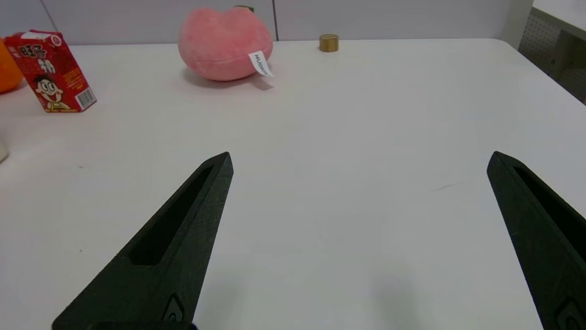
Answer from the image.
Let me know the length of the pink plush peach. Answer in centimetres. Around 12.0 cm long.
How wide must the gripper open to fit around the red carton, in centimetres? roughly 5.9 cm
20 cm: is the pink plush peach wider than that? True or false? False
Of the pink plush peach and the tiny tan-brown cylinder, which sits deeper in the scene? The tiny tan-brown cylinder is the farther one.
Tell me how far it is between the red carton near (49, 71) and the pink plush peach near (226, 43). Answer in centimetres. 19.7 cm
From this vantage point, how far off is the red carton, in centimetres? It's about 37.3 cm away.
